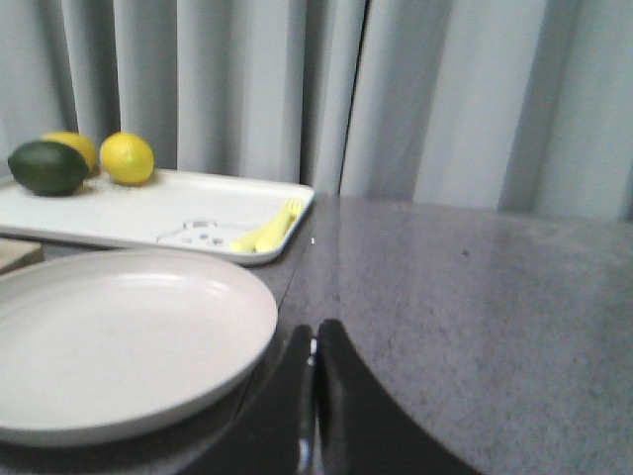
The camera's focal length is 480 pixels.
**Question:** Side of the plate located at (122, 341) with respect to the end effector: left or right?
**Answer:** I'd say left.

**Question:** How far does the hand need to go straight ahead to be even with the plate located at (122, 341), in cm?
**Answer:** I'd say 16.9 cm.

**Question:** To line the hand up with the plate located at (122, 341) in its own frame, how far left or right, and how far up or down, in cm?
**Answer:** Move the gripper 12.4 cm to the left and 10.7 cm down.

